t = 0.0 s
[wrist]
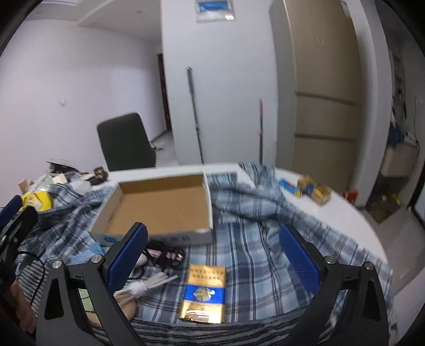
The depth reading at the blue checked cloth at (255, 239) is 26.2cm.
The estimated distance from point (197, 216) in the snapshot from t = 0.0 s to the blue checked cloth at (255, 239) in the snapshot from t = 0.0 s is 12.5cm.
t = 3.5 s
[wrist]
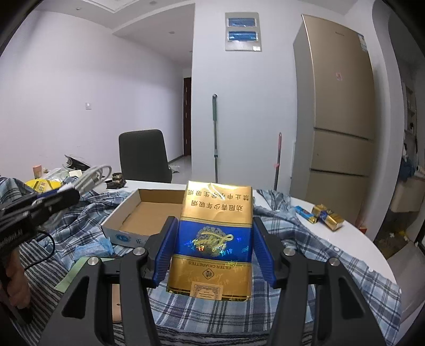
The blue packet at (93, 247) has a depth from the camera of 20.6cm.
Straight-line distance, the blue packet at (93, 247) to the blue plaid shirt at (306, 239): 35.9cm.
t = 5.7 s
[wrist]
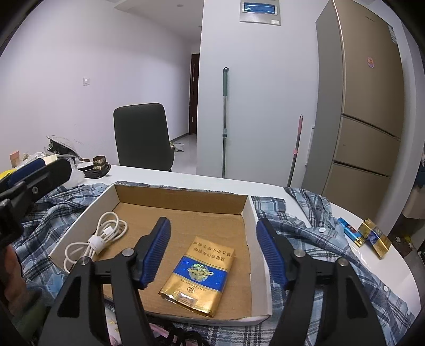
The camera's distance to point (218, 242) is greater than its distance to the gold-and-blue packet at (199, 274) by 6.4cm.
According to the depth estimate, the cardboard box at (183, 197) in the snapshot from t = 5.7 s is 25.5cm from the camera.
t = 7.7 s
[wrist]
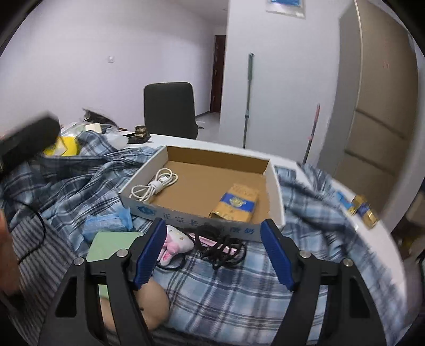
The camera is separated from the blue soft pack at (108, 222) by 18.6cm.
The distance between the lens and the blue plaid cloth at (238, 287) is 15.9cm.
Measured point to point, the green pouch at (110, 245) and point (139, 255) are 12.4cm apart.
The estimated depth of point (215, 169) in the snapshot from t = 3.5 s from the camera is 154.0cm.
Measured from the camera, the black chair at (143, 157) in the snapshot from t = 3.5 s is 114.5cm away.
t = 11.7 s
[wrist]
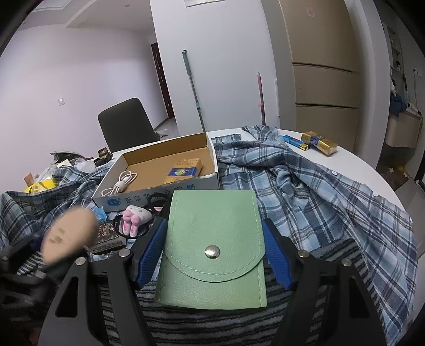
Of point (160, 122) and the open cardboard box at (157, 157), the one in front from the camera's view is the open cardboard box at (157, 157).
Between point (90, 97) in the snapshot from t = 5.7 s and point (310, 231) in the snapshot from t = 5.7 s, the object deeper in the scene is point (90, 97) in the snapshot from t = 5.7 s.
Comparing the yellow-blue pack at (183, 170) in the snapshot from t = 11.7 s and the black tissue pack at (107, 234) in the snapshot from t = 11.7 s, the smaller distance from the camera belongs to the black tissue pack.
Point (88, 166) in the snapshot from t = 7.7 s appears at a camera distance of 29.1cm.
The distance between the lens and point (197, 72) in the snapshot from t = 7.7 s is 302.0cm.
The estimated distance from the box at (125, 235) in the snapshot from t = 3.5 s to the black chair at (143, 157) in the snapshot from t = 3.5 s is 100.2cm.
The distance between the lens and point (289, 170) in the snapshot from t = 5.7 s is 125.8cm.
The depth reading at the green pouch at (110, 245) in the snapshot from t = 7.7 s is 15.3cm.
